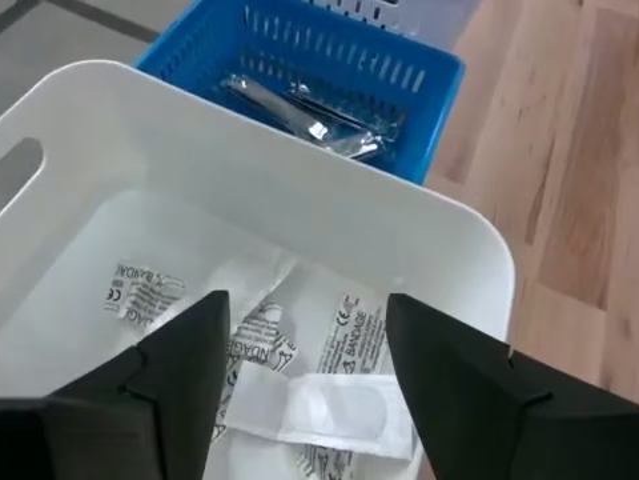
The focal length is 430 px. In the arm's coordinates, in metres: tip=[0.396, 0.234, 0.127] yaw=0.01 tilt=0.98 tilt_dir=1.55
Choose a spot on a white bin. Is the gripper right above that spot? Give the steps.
White bin: at (4, 279)
Spot straight below the gripper: (286, 419)
Gap right in the picture: about -0.128 m
Gap up in the picture: about 0.050 m
Picture right, in the arm's axes = (cos(yaw), sin(yaw)) = (cos(0.01), sin(0.01)) = (1.000, 0.010)
Picture up, in the arm's axes = (-sin(yaw), cos(yaw)) = (-0.010, 1.000)
Move = gap right * picture right + gap up * picture up = -0.128 * (1.000, 0.010) + 0.050 * (-0.010, 1.000) = (-0.129, 0.049) m
Goal = tip + move = (0.396, 0.234) + (-0.129, 0.049) = (0.267, 0.283) m
Length of the move = sqrt((-0.129)^2 + 0.049^2) = 0.138 m
Lined up (within 0.02 m)? 0.138 >= 0.02, so no
